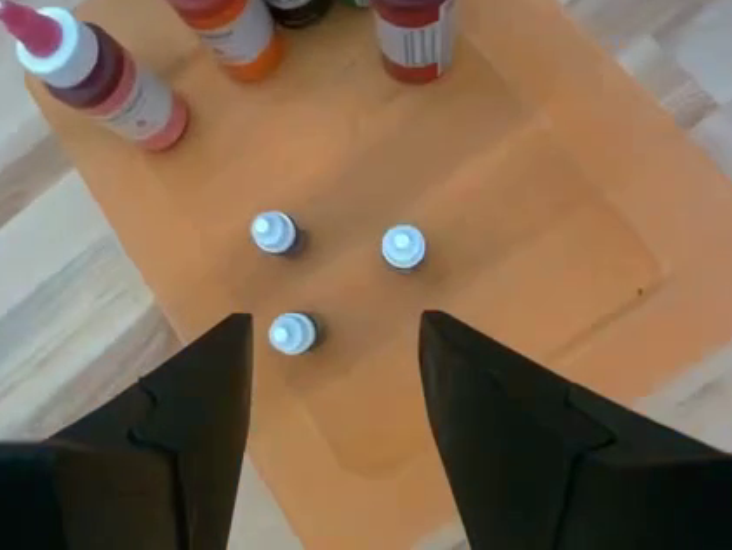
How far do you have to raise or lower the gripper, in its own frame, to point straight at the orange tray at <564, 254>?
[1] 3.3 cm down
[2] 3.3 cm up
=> [1] 3.3 cm down
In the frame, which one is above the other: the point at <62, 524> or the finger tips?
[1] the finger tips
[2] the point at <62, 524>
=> [1] the finger tips
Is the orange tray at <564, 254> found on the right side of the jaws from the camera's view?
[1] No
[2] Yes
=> [2] Yes
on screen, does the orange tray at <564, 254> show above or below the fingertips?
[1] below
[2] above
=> [2] above
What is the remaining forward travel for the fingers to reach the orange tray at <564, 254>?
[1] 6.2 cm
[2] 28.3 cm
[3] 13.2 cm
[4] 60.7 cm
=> [3] 13.2 cm
